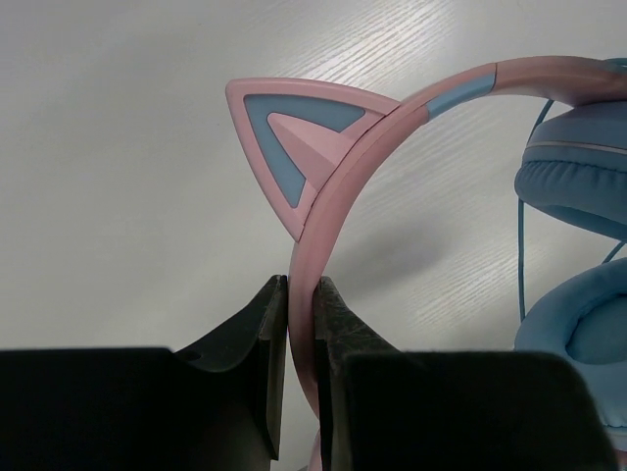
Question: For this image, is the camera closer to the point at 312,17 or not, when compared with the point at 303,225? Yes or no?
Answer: No.

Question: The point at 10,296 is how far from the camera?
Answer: About 324 mm.

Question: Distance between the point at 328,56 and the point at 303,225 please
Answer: About 233 mm.

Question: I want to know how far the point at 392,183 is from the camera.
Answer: About 314 mm.

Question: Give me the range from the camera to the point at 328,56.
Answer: About 307 mm.

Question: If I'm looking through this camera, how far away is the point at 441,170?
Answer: About 312 mm.

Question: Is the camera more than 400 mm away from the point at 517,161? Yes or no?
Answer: No.

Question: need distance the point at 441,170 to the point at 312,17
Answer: About 161 mm.

